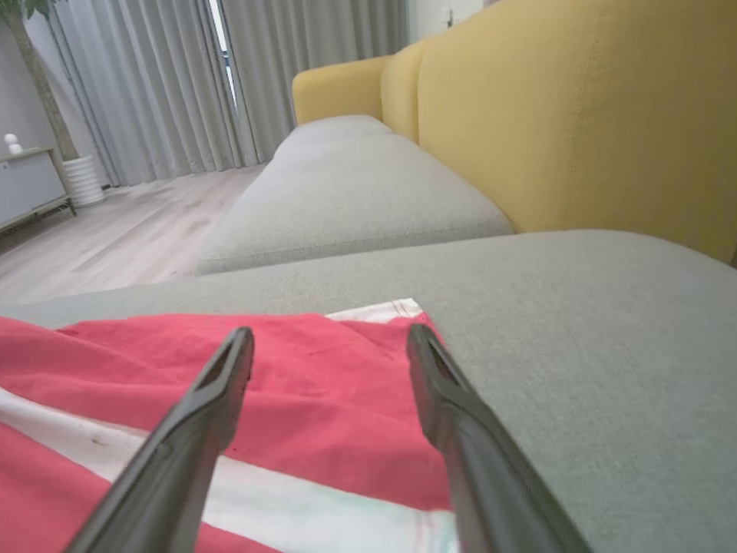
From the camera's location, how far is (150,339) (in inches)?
9.55

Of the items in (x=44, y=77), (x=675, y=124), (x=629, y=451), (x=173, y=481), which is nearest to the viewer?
(x=173, y=481)

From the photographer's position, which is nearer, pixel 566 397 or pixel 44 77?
pixel 566 397

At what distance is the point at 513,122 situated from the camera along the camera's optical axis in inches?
26.51

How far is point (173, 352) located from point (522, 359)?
0.23 metres

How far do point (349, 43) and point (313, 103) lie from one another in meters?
1.00

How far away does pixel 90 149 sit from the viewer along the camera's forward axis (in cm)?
324.7

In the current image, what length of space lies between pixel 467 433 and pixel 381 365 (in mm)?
157

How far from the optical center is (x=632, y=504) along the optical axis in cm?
17.1

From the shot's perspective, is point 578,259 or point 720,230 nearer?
point 578,259

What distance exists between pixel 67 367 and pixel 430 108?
1.32m

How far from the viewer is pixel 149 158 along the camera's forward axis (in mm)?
3416

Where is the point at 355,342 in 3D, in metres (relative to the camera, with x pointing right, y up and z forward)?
(-0.009, -0.043, 0.242)

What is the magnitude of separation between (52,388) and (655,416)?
0.33 meters

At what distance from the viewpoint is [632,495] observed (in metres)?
0.17

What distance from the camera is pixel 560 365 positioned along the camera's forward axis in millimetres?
249

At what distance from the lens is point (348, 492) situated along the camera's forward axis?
16.2 centimetres

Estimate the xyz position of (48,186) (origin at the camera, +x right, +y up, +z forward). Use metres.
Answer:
(-2.147, 0.620, 2.332)

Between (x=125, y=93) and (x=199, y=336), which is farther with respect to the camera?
(x=125, y=93)

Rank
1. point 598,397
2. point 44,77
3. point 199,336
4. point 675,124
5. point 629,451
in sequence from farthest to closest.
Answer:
1. point 44,77
2. point 675,124
3. point 199,336
4. point 598,397
5. point 629,451

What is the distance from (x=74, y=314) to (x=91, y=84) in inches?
152.14

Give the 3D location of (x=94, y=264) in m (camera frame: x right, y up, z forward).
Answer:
(-1.258, 0.060, 1.609)

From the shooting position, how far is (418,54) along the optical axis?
1.52 m
